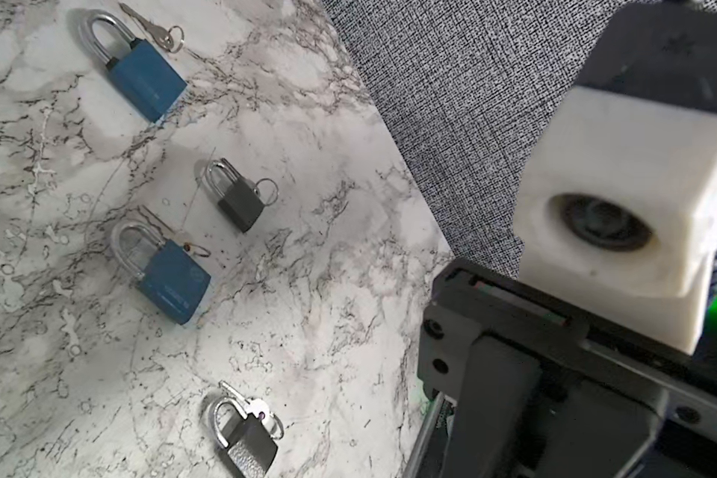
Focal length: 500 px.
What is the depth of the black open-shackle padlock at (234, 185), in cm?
35.4
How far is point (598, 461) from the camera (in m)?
0.126
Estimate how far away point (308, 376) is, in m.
0.374
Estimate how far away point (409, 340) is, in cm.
50.9
